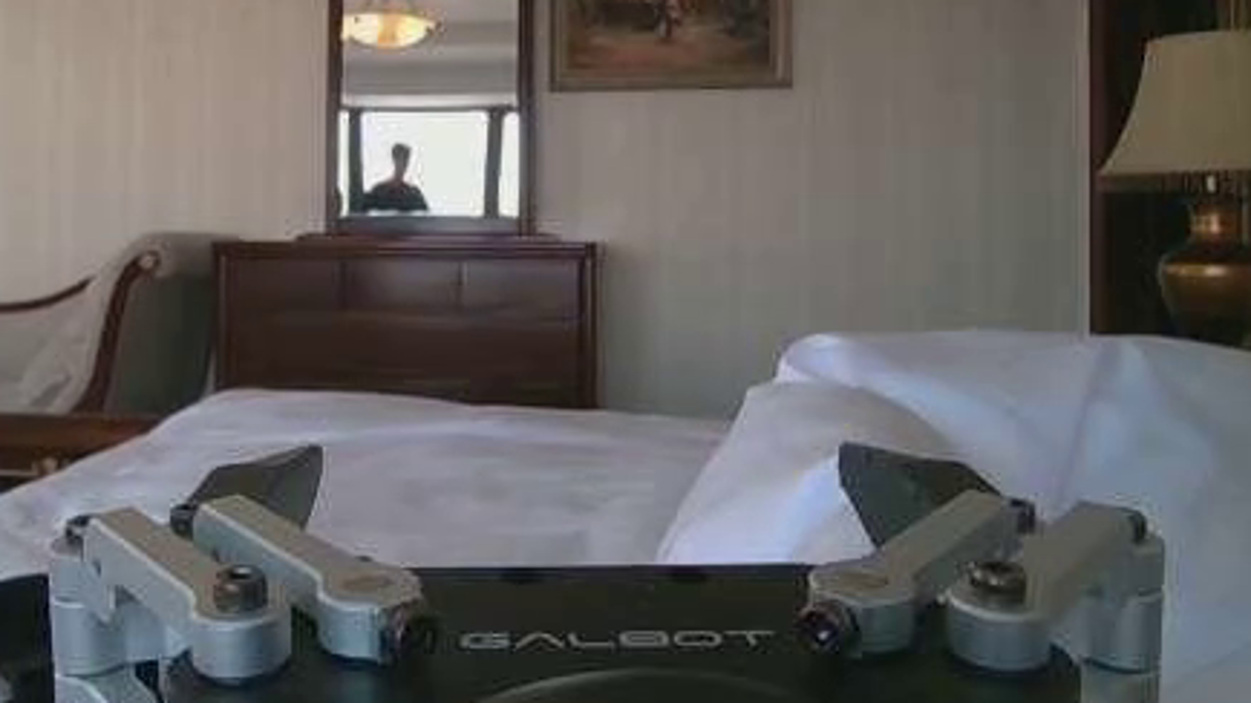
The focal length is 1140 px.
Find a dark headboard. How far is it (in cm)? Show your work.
Pixel: (488, 321)
Opposite edges: (217, 322), (595, 322)
Span in the image = 595 - 217 = 378 px
True span ~ 113.1 cm
Depth = focal length * true span / span in the image = 1140 * 113.1 / 378 = 341.1 cm
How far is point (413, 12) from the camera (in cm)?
381.4
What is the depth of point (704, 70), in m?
3.742
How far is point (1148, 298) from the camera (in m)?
3.396
